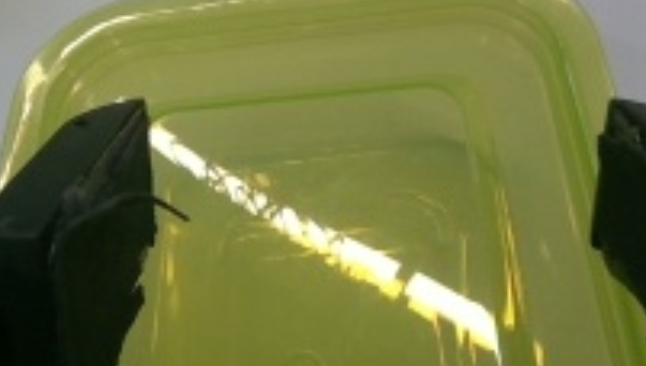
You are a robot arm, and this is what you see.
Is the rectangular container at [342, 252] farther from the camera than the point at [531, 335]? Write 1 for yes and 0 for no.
1
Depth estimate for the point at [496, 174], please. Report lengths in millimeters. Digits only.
167
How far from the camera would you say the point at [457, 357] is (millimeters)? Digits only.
145
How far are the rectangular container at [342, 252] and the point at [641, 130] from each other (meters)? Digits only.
0.088
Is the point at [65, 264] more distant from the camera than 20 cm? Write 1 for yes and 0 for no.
0
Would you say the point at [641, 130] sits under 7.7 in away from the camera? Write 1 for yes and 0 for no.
1
